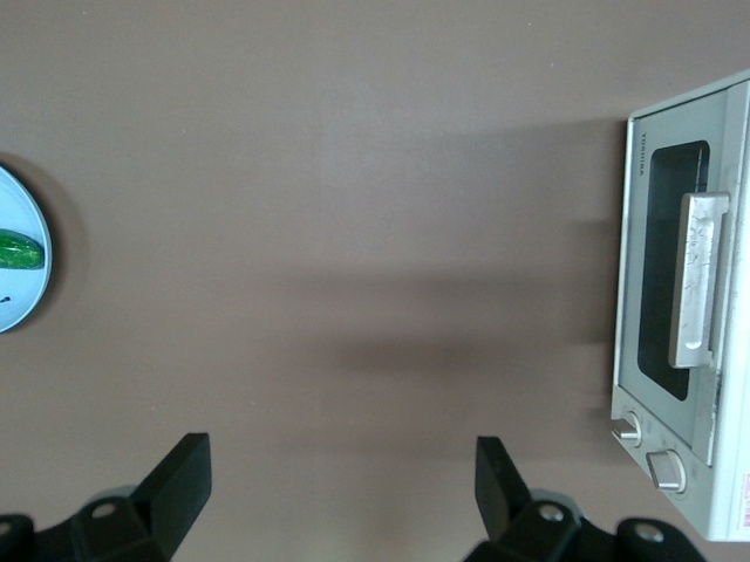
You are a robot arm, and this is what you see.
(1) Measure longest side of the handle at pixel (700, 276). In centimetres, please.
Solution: about 13.3 centimetres
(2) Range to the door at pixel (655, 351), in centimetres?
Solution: about 43.5 centimetres
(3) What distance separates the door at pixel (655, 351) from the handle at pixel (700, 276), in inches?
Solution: about 5.0 inches
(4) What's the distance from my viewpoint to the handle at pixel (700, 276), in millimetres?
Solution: about 334 millimetres
